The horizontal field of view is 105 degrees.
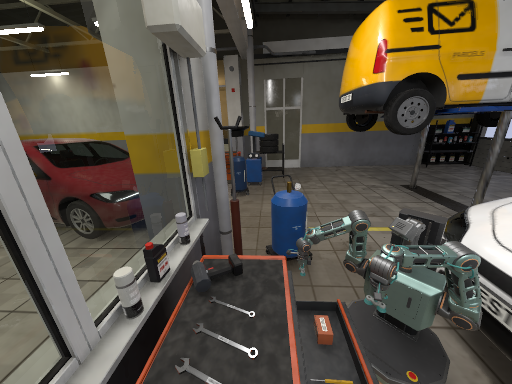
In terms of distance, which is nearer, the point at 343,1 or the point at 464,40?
the point at 464,40

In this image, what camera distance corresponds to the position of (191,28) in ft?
3.400

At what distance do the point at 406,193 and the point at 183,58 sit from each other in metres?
4.978

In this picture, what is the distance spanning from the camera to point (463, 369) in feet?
4.193

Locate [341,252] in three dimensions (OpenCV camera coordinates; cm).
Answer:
(107.2, 75.9, 247.7)

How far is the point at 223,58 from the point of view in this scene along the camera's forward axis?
6479 mm

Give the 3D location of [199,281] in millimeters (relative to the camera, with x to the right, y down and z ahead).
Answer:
(-242, 384, 846)

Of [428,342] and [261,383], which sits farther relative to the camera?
[428,342]

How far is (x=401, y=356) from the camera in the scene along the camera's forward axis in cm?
113.7

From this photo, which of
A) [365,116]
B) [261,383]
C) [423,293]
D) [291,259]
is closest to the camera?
[261,383]

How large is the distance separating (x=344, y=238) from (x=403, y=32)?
2831 mm

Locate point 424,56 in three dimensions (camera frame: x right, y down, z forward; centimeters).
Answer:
(220.2, -177.0, 258.0)

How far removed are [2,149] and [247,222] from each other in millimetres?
2992

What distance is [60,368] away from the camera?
57.8 centimetres

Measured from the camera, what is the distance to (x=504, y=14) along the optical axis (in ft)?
8.079

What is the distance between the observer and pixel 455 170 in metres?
6.129

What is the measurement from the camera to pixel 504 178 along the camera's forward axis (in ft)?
16.904

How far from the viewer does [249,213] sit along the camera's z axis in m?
3.688

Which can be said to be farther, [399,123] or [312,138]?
[312,138]

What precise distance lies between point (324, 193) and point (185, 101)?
3894 mm

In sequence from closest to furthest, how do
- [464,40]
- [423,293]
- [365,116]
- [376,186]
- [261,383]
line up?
[261,383] → [423,293] → [464,40] → [365,116] → [376,186]

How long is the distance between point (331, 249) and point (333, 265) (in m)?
0.316

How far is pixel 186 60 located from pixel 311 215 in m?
2.914
